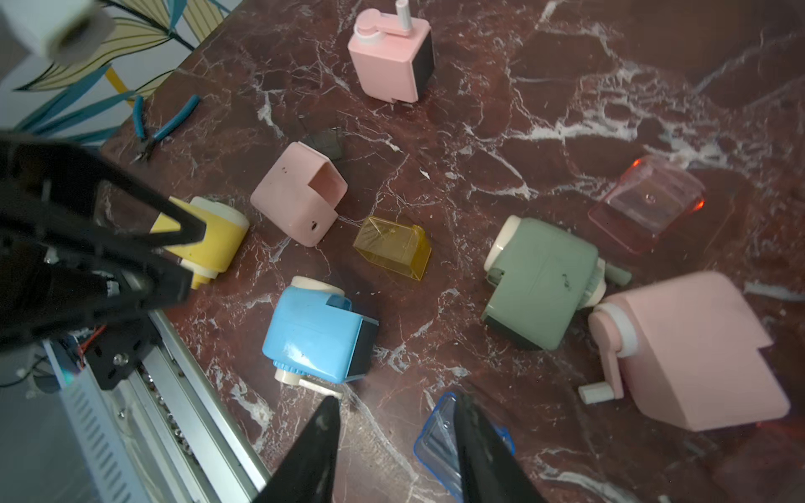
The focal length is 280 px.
**Question:** Does the TCP fall short of the green sharpener @ (546, 269) after 20 cm along its heading? Answer in JSON.
**Answer:** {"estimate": false}

**Question:** How much reach is still needed along the approach axis to get level with the yellow sharpener @ (208, 257) (cm)? Answer in JSON.
**Answer:** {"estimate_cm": 19.2}

**Question:** Checking alignment with the green sharpener @ (546, 269): does the arm go left or right? Answer in JSON.
**Answer:** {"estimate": "right"}

**Question:** How far across, left or right, is the yellow sharpener @ (208, 257) from the jaws (cm)? Answer in JSON. Positive means right.
**Answer:** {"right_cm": -19.5}

